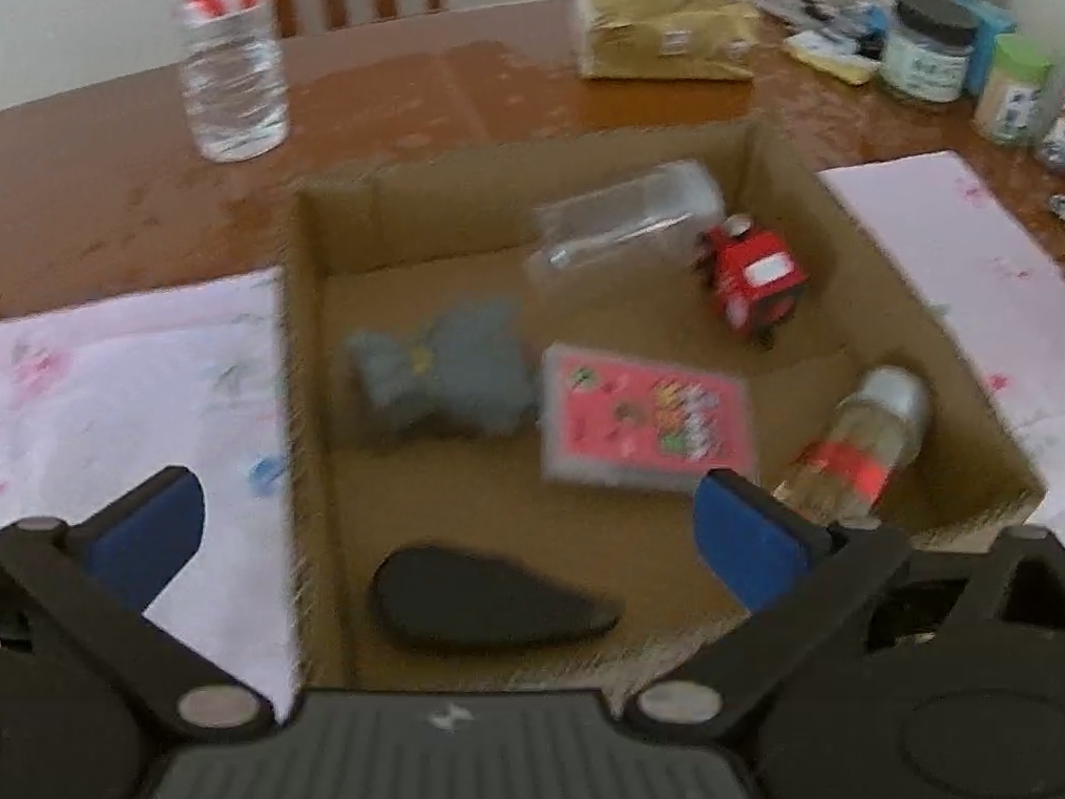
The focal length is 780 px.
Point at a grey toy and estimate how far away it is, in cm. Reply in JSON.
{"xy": [460, 374], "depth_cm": 29.9}
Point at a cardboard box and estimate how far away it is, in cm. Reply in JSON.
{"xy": [391, 246], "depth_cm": 39.2}
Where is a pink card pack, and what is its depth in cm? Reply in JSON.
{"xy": [618, 421], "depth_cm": 28.7}
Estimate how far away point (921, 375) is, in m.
0.278
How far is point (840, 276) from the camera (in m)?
0.334
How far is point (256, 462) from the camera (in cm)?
33.2
